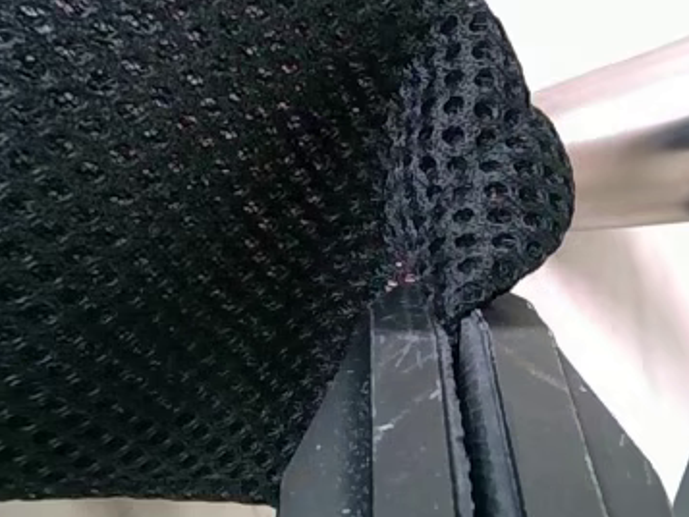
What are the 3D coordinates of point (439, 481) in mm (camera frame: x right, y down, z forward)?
(8, 18, 61)

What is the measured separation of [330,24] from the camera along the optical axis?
0.295 ft

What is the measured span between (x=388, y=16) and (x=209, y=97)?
24 mm

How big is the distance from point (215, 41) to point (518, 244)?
4.1 centimetres

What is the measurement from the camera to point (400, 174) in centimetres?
9.4

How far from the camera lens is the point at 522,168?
88 mm

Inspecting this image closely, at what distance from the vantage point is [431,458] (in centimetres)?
6.2

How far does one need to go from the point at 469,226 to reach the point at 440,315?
1.1 cm

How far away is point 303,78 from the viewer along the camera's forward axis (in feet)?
0.301

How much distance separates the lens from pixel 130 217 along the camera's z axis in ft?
0.275

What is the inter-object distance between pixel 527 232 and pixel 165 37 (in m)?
0.045

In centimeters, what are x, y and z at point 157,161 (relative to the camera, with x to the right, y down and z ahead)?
(-2.0, -1.1, 8.4)

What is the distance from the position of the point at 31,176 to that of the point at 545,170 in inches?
2.21

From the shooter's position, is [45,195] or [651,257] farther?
[651,257]

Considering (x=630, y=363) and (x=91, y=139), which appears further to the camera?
(x=630, y=363)

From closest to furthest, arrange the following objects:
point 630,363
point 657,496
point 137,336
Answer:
1. point 657,496
2. point 137,336
3. point 630,363

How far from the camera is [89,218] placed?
81mm

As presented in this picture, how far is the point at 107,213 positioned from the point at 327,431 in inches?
1.37

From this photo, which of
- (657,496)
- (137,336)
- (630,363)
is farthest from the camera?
(630,363)

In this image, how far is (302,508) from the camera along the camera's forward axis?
0.060 meters

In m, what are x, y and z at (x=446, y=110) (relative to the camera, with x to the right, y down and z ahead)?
(0.012, -0.018, 0.091)

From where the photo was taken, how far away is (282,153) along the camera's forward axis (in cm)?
9.4

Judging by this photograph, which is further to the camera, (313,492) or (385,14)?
(385,14)
